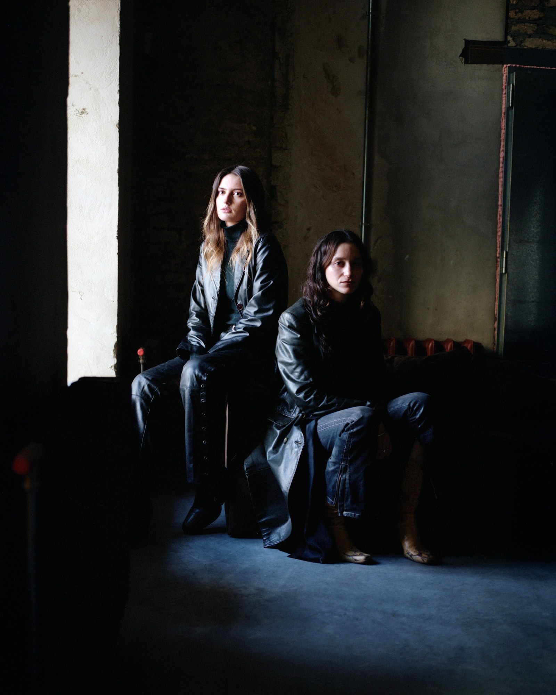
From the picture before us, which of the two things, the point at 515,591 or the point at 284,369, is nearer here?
the point at 515,591

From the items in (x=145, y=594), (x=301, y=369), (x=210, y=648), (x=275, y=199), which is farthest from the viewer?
(x=275, y=199)

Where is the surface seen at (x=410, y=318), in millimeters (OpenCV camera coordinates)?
(1021, -223, 4547)

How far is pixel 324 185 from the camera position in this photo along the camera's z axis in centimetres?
443

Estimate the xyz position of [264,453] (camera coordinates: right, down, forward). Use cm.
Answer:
(-6, 47, 263)

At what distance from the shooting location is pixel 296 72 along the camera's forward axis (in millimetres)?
4336

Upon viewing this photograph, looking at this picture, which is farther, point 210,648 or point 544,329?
point 544,329

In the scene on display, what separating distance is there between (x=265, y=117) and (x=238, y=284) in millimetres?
1869

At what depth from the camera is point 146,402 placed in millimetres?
2727

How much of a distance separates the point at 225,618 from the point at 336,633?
366 mm

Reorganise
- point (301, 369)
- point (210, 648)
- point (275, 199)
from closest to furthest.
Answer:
point (210, 648)
point (301, 369)
point (275, 199)

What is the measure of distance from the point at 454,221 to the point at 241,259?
85.9 inches

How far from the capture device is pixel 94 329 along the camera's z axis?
3455mm

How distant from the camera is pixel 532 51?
173 inches

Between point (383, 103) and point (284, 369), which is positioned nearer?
point (284, 369)

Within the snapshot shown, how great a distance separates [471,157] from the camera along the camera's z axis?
14.7 ft

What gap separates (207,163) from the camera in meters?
4.27

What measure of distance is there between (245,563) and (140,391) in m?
0.91

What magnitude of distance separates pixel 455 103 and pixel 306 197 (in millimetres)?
1339

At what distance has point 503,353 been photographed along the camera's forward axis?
4.53m

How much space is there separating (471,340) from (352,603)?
296cm

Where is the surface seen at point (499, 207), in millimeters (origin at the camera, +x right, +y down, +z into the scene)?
(1699, -1071, 4520)

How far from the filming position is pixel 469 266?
179 inches
